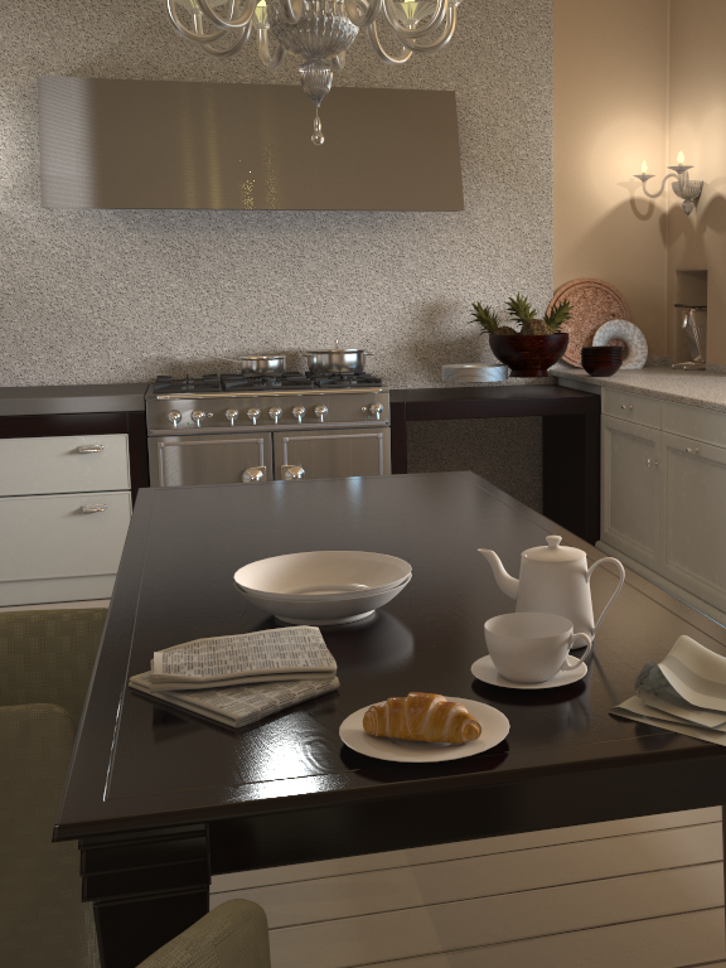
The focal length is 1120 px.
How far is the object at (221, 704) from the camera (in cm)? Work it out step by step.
Edges: (129, 684), (340, 686)
Actual span ≈ 27.3 cm
Span in the image = √((340 − 129)² + (686 − 684)²) = 211 px
Depth = focal length × actual span ÷ span in the image = 1120 × 27.3 ÷ 211 = 144.9 cm
